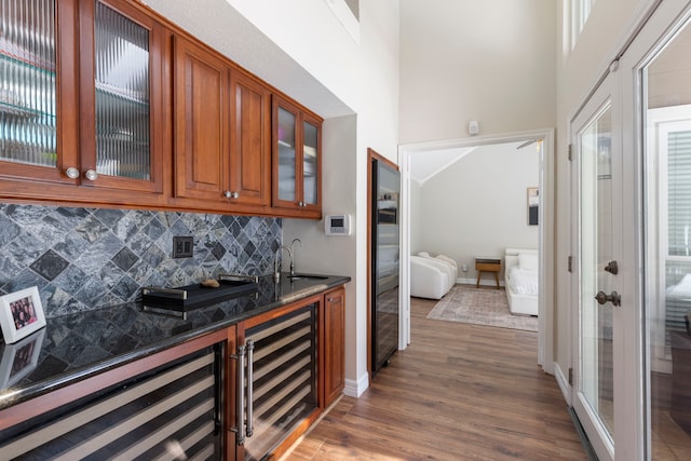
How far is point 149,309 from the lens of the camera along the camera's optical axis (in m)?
1.50

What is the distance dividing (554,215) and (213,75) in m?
2.80

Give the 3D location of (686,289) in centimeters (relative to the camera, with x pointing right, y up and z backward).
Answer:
(113, -20, -109)

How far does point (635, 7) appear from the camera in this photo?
1.27 metres

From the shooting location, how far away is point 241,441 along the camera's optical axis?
1.44 m

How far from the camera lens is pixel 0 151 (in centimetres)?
95

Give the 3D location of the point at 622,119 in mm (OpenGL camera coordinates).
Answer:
(1218, 489, -1445)

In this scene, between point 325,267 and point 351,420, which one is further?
point 325,267

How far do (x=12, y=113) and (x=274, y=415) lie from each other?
1654 mm

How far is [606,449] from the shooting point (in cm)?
168

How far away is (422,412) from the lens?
227 centimetres

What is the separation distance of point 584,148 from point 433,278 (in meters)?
3.71

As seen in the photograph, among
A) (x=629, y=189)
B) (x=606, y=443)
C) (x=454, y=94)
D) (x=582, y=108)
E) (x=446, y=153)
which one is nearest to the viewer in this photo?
(x=629, y=189)

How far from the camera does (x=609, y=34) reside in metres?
1.58

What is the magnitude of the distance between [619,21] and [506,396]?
95.6 inches

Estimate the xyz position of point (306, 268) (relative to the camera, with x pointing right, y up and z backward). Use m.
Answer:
(-0.32, -0.30, -2.65)

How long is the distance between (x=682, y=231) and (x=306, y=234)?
2124mm

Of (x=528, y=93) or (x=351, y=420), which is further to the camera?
(x=528, y=93)

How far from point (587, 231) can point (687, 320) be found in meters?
1.10

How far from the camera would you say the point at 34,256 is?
1.28 metres

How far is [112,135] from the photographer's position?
124cm

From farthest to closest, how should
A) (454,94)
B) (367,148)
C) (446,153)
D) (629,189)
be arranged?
(446,153), (454,94), (367,148), (629,189)
